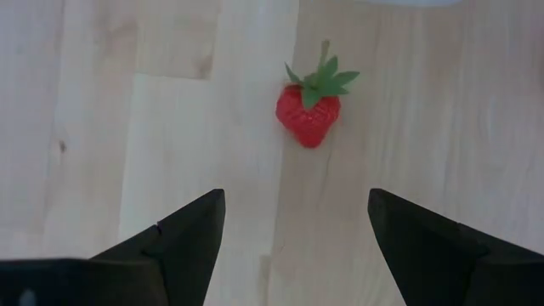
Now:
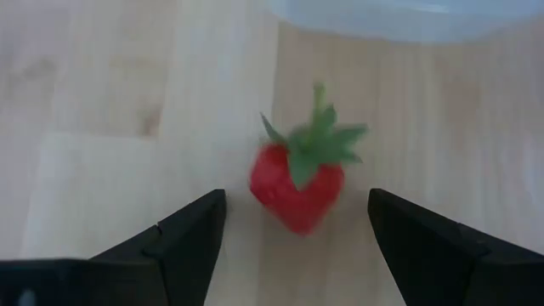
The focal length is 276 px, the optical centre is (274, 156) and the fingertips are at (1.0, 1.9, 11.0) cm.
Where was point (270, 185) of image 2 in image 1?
[288, 111]
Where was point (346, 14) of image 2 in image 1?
out of view
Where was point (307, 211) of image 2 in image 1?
[314, 129]
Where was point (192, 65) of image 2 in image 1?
[233, 24]
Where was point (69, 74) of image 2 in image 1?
[145, 31]
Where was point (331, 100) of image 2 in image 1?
[335, 52]
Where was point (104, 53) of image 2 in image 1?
[169, 15]
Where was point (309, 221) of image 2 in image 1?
[313, 135]
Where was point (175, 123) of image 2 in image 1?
[222, 69]
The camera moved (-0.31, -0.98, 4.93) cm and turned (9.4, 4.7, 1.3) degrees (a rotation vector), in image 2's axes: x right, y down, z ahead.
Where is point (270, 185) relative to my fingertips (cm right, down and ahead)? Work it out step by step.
Same point in image 1: (288, 111)
Lens distortion: small
Without the rotation = (288, 111) rotated by (-9.4, -4.7, -1.3) degrees = (265, 157)
Parallax in y = 157 − 185 = -28 px
Pixels from centre = 157 − 156 = 1 px
Depth = (focal length × move down − pixels from centre × move ahead) / parallax = (276 × (-0.98) − 1 × 4.93) / (-28) = (-270.48 − 4.93) / (-28) = -275.41 / (-28) = 9.8 cm
Right of the camera = (x − centre x) × depth / focal length = (270 − 274) × 9.8 / 276 = -0.1 cm
Down from the camera = (y − centre y) × depth / focal length = (185 − 156) × 9.8 / 276 = 1.0 cm
From the fingertips = (right, down, depth) − fingertips = (-0.1, 1.0, 9.8) − (1.0, 1.9, 11.0) = (-1.1, -0.9, -1.2) cm
Between the fingers? maybe
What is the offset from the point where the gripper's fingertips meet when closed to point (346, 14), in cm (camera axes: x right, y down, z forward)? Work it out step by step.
Same point in image 1: out of view, so can't triangulate
Depth by eye ≈ 12.8 cm
Right of the camera = (x − centre x) × depth / focal length = (346 − 274) × 12.8 / 276 = 3.3 cm
Down from the camera = (y − centre y) × depth / focal length = (14 − 156) × 12.8 / 276 = -6.6 cm
From the fingertips = (right, down, depth) − fingertips = (3.3, -6.6, 12.8) − (1.0, 1.9, 11.0) = (2.3, -8.5, 1.8) cm
Between the fingers? no
